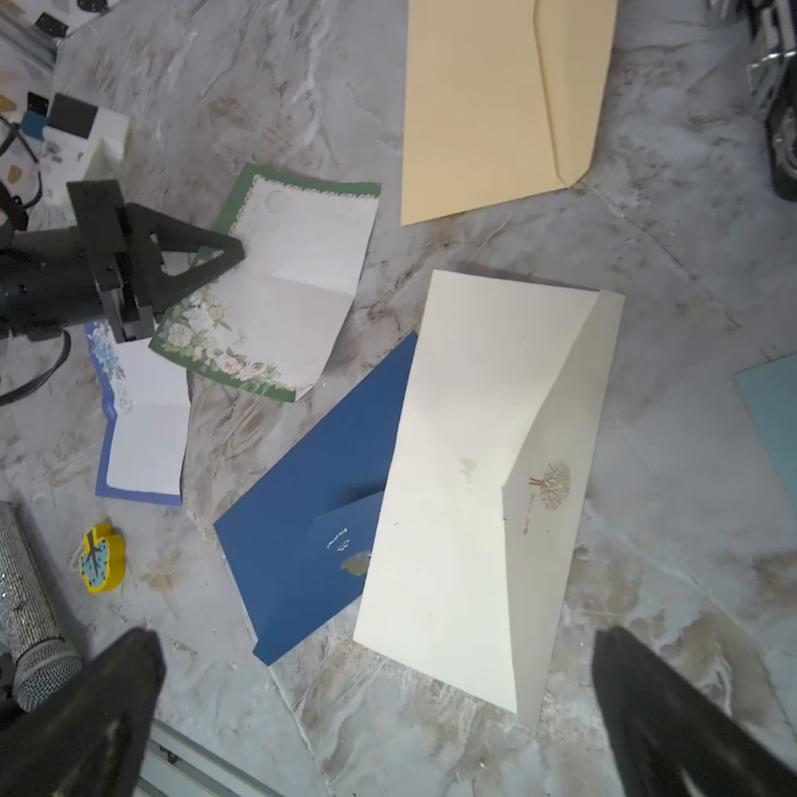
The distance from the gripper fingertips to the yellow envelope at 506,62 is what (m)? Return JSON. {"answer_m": 0.335}
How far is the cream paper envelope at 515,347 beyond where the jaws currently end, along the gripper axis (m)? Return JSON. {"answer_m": 0.186}
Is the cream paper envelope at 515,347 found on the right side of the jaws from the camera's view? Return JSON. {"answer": true}
